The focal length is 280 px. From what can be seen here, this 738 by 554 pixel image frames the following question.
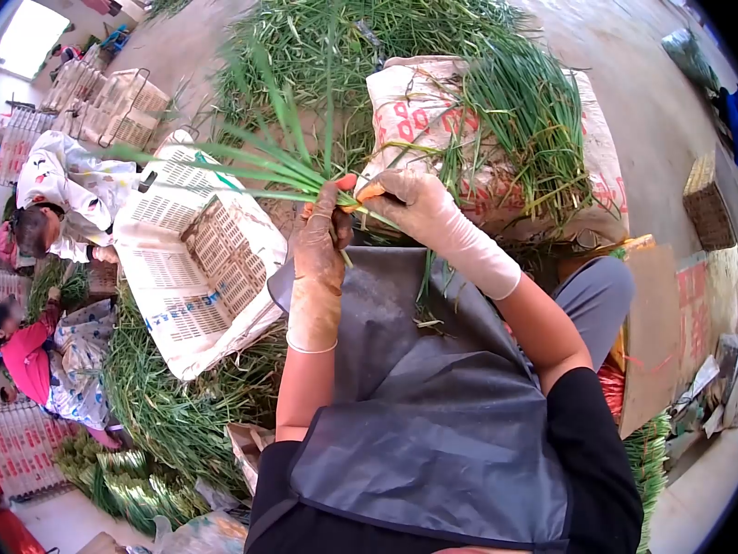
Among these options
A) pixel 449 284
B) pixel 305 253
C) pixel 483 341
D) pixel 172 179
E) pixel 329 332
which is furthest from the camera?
pixel 172 179

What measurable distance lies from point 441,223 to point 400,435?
219 mm

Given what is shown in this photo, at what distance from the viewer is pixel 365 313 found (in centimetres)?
45.4

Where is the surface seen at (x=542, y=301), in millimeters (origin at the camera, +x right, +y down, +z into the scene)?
(213, 29, 298)

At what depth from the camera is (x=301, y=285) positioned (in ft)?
1.026

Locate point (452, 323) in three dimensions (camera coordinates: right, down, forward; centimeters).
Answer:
(15.4, 8.4, 50.0)

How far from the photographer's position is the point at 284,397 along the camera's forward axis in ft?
1.167

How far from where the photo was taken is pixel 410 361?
0.458 meters

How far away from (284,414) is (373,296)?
0.243 meters

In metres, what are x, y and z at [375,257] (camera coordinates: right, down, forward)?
(0.012, -0.033, 0.490)

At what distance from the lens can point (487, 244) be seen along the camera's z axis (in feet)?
0.963

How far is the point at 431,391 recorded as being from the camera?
1.117 feet

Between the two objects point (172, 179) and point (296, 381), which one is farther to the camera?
point (172, 179)

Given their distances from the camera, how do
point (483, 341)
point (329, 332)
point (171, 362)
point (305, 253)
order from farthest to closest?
point (171, 362) → point (483, 341) → point (329, 332) → point (305, 253)

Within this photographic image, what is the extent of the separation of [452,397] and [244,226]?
1.781 ft

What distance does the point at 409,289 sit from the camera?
0.519 m

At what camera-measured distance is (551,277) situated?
822 millimetres

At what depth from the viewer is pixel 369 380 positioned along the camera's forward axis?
0.438 metres

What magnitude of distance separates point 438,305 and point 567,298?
0.878 feet

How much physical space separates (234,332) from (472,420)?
0.560m

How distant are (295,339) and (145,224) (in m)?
1.009

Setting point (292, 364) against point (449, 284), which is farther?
point (449, 284)

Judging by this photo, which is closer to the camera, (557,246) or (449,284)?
(449,284)
